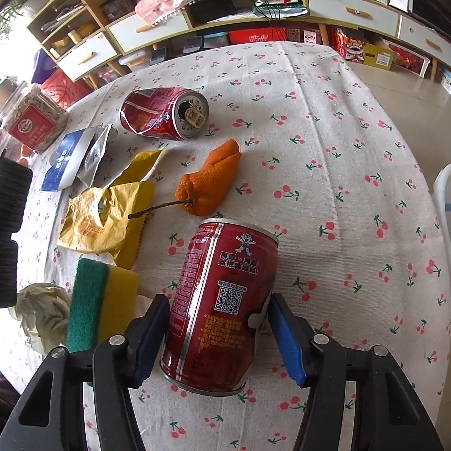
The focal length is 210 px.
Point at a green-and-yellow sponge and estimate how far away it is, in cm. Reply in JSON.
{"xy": [100, 301], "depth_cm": 11.2}
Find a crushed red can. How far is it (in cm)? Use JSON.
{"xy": [162, 113], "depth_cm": 16.3}
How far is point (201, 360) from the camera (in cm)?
8.6
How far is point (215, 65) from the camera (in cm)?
22.1
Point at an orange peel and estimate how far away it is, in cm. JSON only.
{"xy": [211, 180], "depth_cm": 14.7}
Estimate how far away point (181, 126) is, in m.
0.16
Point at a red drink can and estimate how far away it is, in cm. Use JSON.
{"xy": [221, 295], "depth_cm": 9.3}
